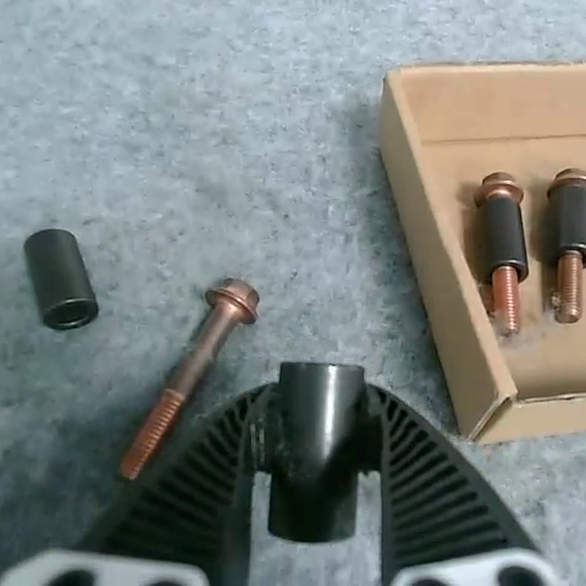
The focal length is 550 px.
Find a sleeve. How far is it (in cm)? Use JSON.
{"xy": [59, 280], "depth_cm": 18.8}
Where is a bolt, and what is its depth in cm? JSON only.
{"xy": [187, 379], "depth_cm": 18.0}
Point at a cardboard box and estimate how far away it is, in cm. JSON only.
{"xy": [432, 243], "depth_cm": 19.4}
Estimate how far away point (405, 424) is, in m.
0.108
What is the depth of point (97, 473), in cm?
16.7
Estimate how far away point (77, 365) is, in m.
0.185
